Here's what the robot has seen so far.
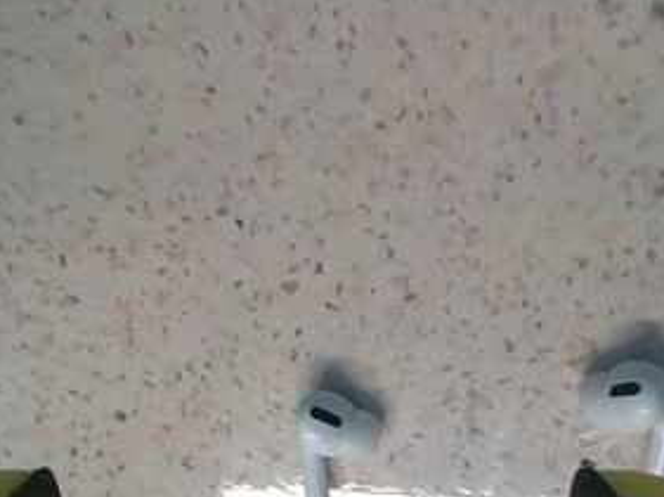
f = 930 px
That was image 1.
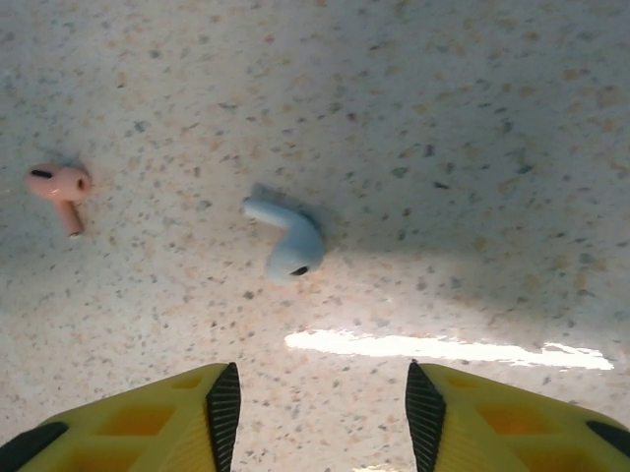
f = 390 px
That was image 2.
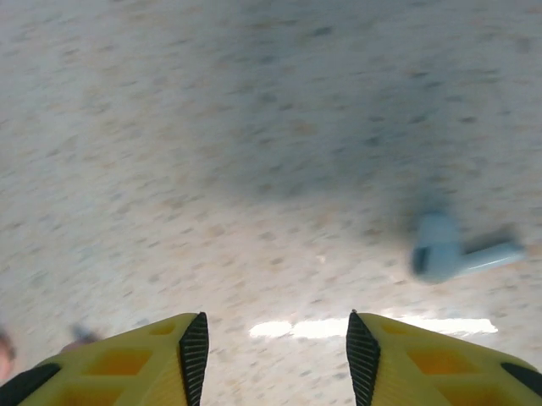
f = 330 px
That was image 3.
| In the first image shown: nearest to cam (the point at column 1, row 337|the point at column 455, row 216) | the point at column 455, row 216 |
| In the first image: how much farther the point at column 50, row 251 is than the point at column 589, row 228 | 0.06 m |
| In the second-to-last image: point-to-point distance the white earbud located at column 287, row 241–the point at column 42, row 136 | 0.12 m |
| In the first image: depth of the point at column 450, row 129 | 0.22 m |
